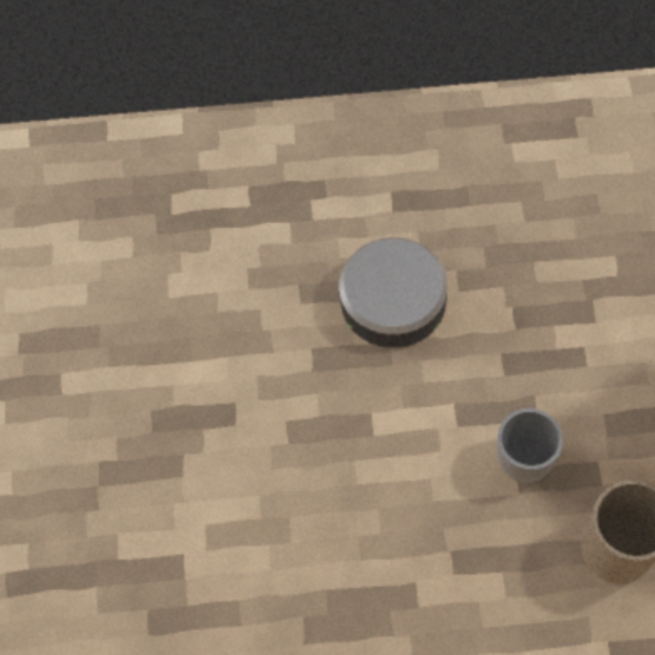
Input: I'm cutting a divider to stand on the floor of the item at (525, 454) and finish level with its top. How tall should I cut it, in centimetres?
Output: 5
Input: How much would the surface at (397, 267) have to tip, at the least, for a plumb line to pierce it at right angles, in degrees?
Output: 0
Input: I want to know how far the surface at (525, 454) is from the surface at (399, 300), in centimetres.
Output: 15
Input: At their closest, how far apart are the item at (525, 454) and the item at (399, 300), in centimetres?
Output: 10
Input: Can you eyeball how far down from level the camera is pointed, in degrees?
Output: 64
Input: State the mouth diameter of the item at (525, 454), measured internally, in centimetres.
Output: 4
